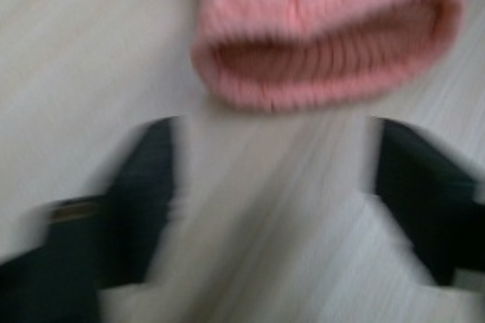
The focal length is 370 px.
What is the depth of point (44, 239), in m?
0.06
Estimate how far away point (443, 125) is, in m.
0.15
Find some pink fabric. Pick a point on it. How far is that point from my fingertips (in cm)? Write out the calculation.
Where the fingertips would meet: at (275, 145), depth ≈ 11.4 cm
Pink fabric: at (332, 7), depth ≈ 12.6 cm
Ahead = object depth - fingertip depth = 12.6 - 11.4 = 1.2 cm
Right of the fingertips ≈ 2.1 cm
Down from the fingertips ≈ -4.7 cm
Distance = √(ahead² + right² + down²) = √(1.2² + 2.1² + (-4.7)²) = 5.3 cm
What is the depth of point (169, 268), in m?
0.12
